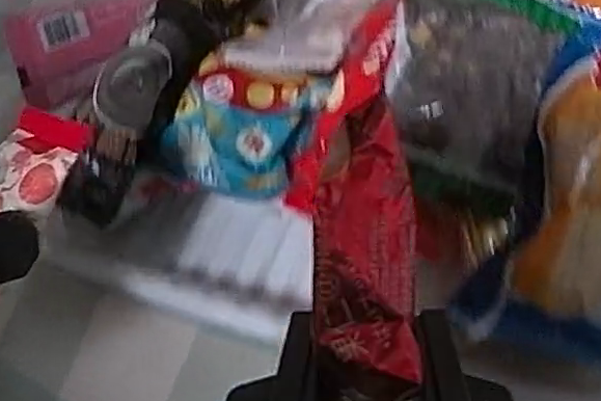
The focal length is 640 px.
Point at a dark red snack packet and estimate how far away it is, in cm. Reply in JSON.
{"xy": [364, 205], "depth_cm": 11.2}
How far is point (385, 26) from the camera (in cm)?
22.2
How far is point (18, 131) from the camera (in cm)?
17.7
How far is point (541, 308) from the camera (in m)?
0.165
